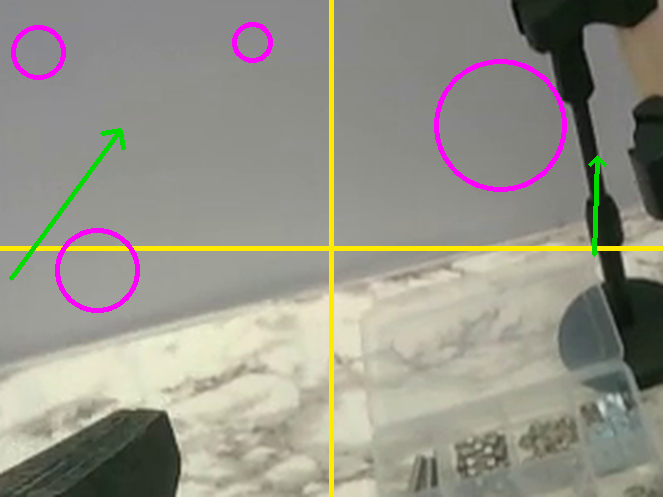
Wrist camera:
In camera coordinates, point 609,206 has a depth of 25.8 inches.
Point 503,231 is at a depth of 34.6 inches.
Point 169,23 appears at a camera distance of 29.4 inches.
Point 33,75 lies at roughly 30.6 inches from the camera.
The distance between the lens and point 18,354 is 39.0 inches.
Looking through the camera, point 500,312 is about 32.4 inches away.
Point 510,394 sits 29.5 inches from the camera.
